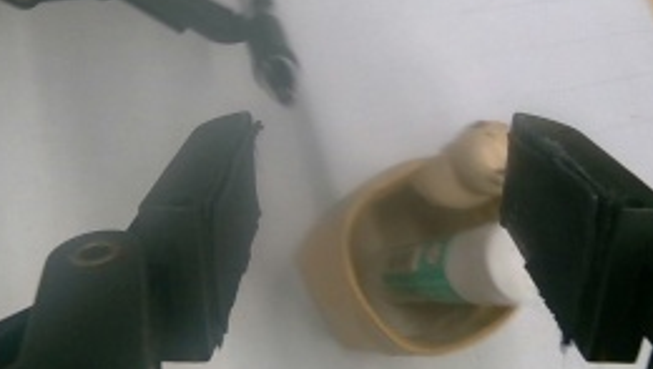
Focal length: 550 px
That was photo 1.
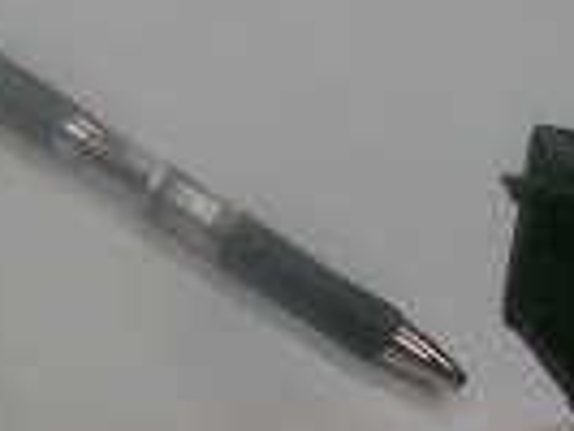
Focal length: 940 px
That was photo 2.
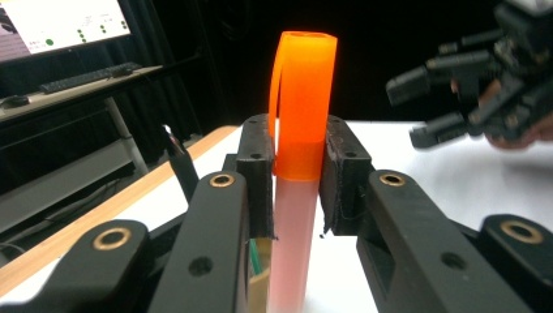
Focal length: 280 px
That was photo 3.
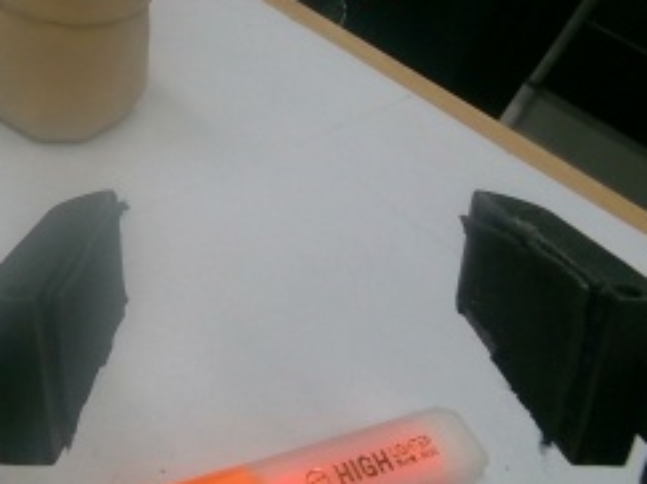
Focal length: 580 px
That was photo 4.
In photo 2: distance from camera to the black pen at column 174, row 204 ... 19.9 cm.
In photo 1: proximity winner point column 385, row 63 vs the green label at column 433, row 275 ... The green label at column 433, row 275.
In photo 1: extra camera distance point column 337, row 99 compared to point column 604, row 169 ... 20.4 cm.
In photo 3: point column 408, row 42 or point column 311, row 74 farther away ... Point column 408, row 42.
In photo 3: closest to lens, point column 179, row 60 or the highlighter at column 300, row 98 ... The highlighter at column 300, row 98.
